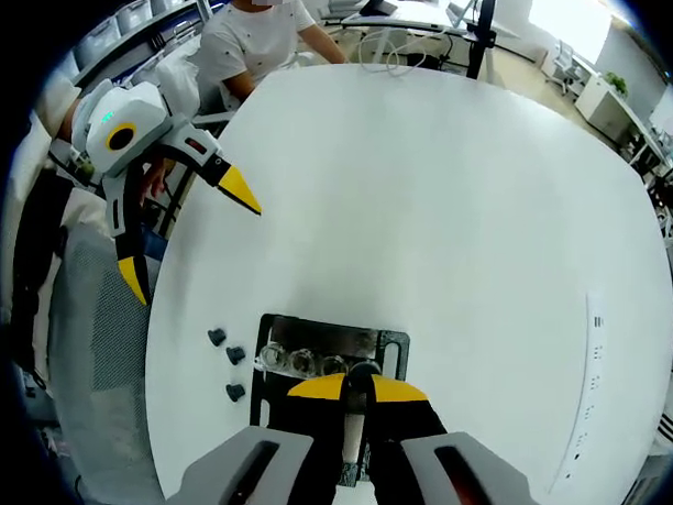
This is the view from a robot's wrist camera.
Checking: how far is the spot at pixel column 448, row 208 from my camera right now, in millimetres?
231 mm
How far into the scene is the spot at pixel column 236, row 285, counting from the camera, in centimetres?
23.1 cm
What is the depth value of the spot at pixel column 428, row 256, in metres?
0.215 m
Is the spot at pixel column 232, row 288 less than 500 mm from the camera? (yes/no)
Yes
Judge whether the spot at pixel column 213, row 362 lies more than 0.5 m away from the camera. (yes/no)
No
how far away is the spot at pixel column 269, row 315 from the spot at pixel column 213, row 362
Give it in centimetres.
8.9 cm
